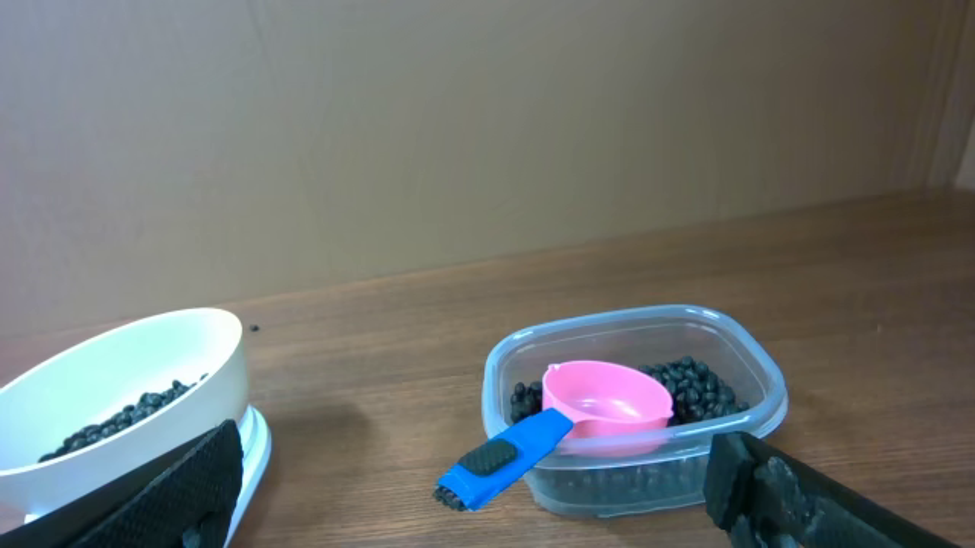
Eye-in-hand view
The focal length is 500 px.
Prompt: Sideways adjustment for the white bowl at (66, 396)? Round it.
Response: left 0.31 meters

Prompt: Do you know how far the fingertips are from the pink scoop? Round it.
Response: approx. 0.23 meters

Prompt: I need the approach-axis distance from the fingertips to the white bowl. Round it.
Response: approx. 0.22 meters

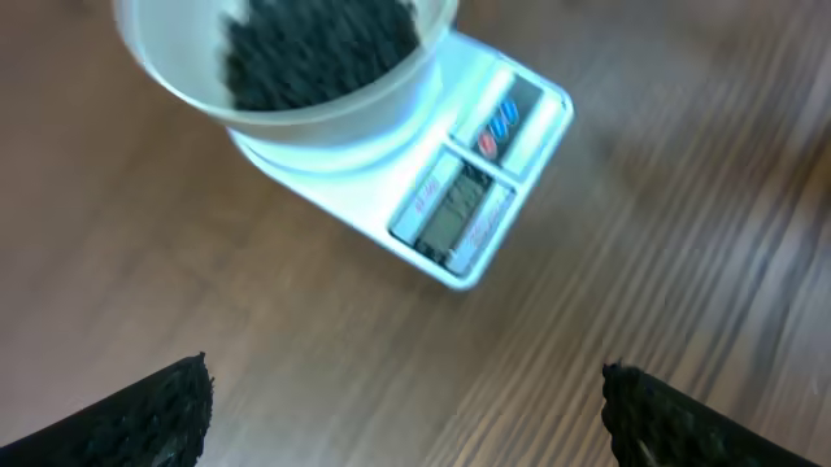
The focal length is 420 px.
Prompt: Sideways adjustment for the scale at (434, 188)? Round it.
Response: right 0.01 meters

Prompt: I need the approach-axis distance from the fingertips to the scale. Round it.
Response: approx. 0.18 meters

